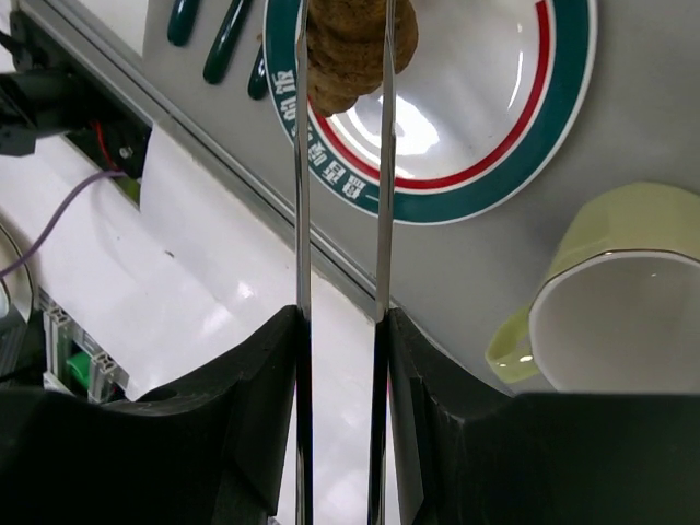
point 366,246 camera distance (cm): 34.3
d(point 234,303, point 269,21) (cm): 29.9
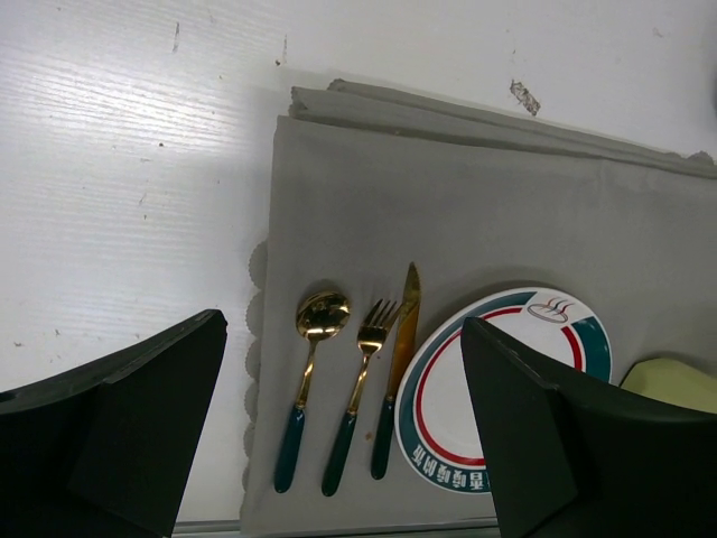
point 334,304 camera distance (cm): 31.6
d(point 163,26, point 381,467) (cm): 36.6
